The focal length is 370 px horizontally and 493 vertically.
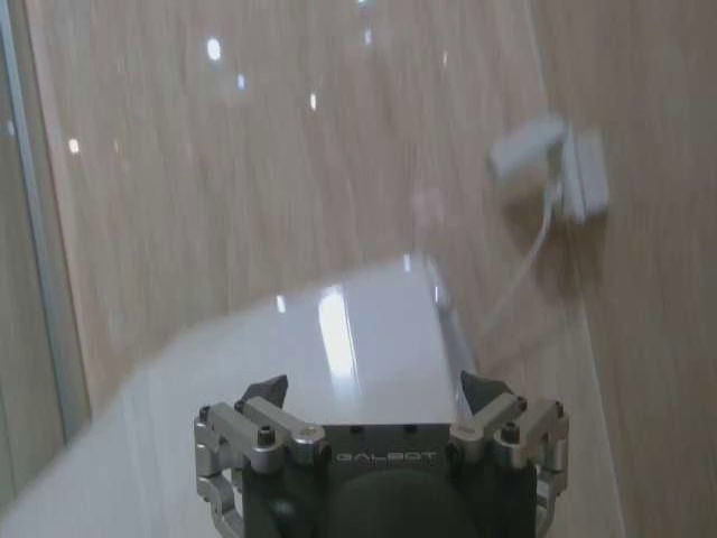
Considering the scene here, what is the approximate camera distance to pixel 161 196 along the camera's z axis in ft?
2.380

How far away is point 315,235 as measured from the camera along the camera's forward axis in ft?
2.266

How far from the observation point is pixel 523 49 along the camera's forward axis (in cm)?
64.5

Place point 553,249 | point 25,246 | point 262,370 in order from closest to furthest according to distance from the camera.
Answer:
point 262,370 → point 553,249 → point 25,246

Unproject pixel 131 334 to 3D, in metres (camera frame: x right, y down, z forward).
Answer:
(-0.478, 0.088, 0.734)

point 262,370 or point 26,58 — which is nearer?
point 262,370

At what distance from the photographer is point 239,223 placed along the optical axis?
707 mm

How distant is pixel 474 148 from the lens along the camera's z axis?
2.150ft

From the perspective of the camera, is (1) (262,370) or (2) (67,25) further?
(2) (67,25)

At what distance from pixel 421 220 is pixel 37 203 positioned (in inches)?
31.39

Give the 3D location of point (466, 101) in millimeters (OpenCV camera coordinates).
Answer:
(188, -242, 658)

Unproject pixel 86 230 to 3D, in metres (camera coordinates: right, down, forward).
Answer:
(-0.580, -0.075, 0.745)

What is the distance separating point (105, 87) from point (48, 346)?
424 mm

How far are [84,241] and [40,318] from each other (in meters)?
0.152

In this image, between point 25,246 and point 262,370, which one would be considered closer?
point 262,370

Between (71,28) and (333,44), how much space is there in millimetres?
566

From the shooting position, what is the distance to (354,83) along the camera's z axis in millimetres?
681

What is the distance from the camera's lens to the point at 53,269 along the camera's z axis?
29.49 inches

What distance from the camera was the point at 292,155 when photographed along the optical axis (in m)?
0.694

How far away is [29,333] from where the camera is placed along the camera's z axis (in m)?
0.733

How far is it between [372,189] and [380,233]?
0.063 m

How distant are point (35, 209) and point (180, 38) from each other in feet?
1.341

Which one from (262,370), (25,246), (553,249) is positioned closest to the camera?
(262,370)
